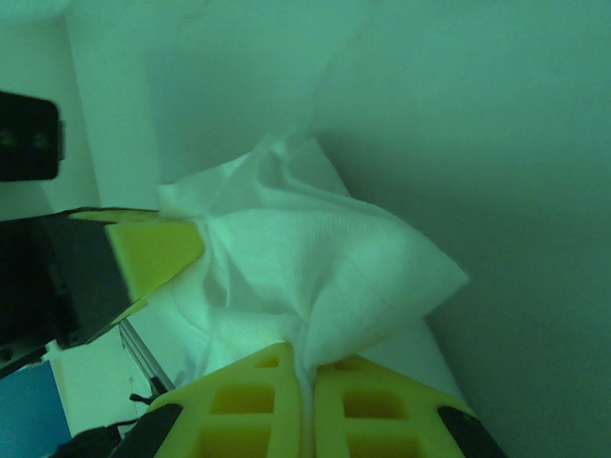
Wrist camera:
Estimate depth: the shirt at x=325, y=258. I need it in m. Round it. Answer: Approx. 0.09 m.
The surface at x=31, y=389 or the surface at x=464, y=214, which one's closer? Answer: The surface at x=464, y=214.
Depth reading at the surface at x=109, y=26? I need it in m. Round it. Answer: Approx. 0.39 m.
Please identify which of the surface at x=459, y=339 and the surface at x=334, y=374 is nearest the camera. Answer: The surface at x=334, y=374.
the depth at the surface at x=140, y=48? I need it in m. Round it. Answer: Approx. 0.33 m.
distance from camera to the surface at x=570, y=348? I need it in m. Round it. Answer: Approx. 0.11 m.
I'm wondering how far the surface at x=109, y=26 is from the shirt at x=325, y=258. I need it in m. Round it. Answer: Approx. 0.43 m.
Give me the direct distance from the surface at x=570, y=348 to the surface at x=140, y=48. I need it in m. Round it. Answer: Approx. 0.37 m.
